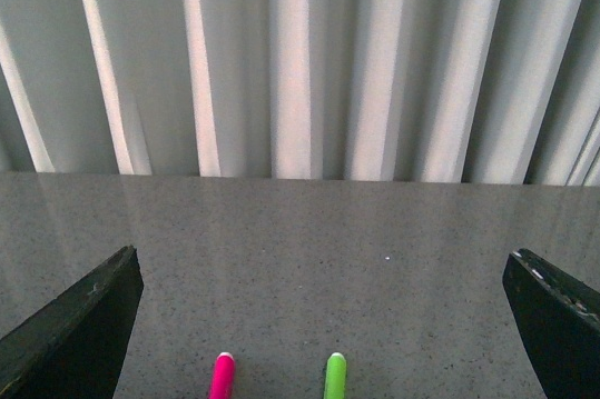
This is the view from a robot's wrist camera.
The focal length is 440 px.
Which direction, left or right, must x grow across the image so that the pink pen located at (219, 395) gets a larger x than the green marker located at (334, 396)?
Left.
The arm nudges the green marker located at (334, 396) directly toward the pink pen located at (219, 395). In which image direction does the green marker located at (334, 396) move, right or left?
Left.
